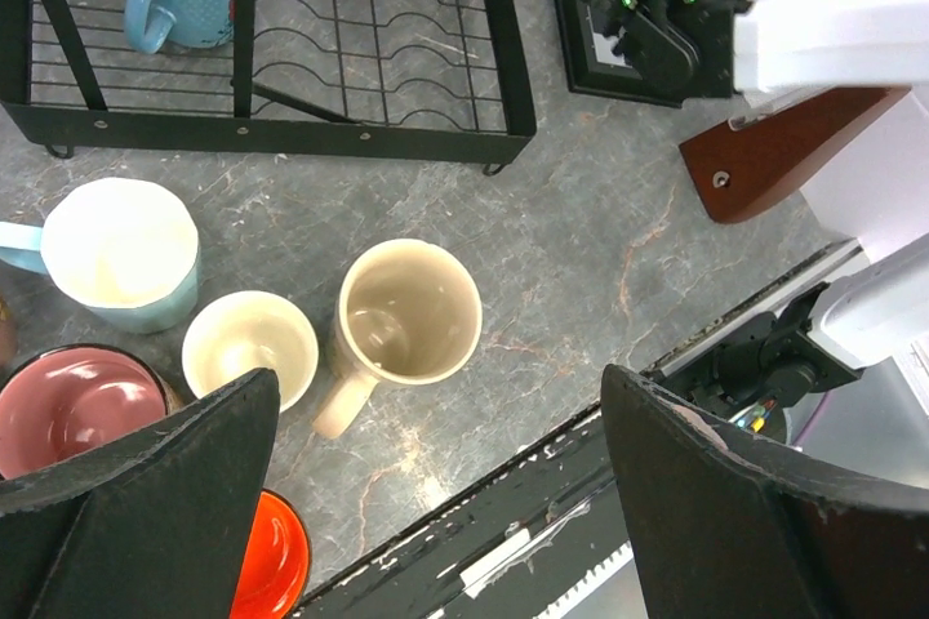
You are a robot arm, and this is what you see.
Reading the image from left to right, which do you come to first, the light blue cup at <115, 248> or the beige cup at <407, 319>?
Answer:
the light blue cup
Reading across the image the way English is read, which one comes later, the light blue cup at <115, 248> or the yellow handle?
Answer:
the yellow handle
If you crop this photo a little at a time from the bottom edge, which of the yellow handle or the light blue cup at <115, 248> gets cut off first?
Answer:
the yellow handle
If a cover slid in from the right edge of the image, would the yellow handle be hidden before or after the pink cup at <84, 393>?
Answer:
before
From the camera's view, a person staring at the pink cup at <84, 393> hears 'look at the beige cup at <407, 319>'. Which way do they turn, right or left?
Answer:
right
